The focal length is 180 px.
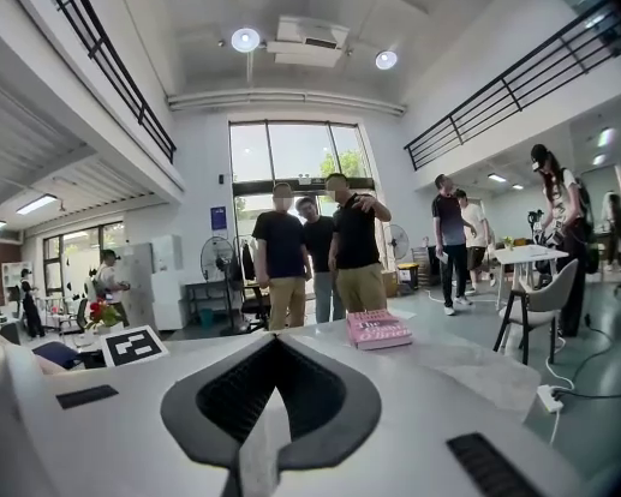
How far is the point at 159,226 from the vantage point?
274.6cm

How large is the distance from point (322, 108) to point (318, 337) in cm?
516.5

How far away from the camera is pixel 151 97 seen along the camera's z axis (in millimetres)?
1884

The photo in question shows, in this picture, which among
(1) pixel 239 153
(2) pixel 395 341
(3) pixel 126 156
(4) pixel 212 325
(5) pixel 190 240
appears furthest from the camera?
(1) pixel 239 153

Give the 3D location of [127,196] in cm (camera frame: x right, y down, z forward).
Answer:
(-345.3, -102.4, 237.3)

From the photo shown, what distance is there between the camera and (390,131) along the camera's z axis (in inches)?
181.26

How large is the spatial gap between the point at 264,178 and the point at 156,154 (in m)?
2.19

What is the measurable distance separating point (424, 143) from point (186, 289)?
21.166 feet

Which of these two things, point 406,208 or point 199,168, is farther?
point 406,208

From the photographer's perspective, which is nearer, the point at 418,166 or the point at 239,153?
the point at 239,153

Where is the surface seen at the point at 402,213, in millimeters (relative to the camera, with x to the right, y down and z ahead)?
(2346, -874, 4430)

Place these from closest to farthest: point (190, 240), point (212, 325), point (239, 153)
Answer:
point (212, 325) < point (190, 240) < point (239, 153)

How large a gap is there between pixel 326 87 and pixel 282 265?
5007 mm

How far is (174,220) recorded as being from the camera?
2.86m

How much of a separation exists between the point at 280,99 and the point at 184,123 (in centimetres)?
225.3

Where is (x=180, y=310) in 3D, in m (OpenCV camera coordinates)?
(-2.056, 1.026, 2.403)

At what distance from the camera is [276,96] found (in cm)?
331.2

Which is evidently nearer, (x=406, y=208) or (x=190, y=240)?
(x=190, y=240)

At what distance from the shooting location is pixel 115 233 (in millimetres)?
2527

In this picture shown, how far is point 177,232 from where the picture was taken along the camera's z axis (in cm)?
286.7

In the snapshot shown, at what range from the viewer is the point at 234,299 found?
10.021 feet

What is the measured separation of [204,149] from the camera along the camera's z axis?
3.12 meters

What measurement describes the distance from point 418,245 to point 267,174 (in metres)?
4.09
